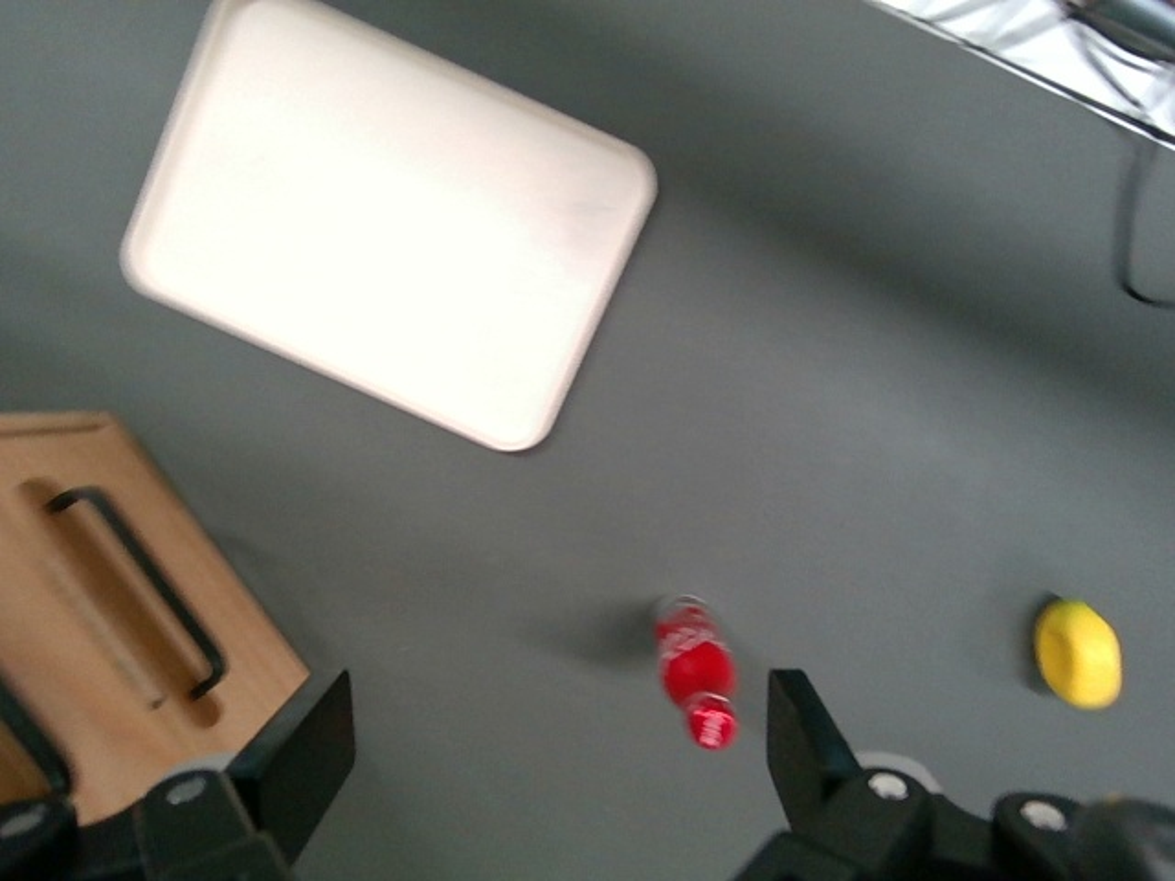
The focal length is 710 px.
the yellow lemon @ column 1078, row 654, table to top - 0.054 m
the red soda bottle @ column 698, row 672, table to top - 0.189 m
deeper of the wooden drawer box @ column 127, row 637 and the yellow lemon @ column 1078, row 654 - the yellow lemon
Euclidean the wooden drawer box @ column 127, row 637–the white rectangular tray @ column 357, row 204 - 0.366 m
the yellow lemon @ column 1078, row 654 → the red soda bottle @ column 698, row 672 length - 0.328 m
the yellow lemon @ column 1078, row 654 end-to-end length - 0.083 m
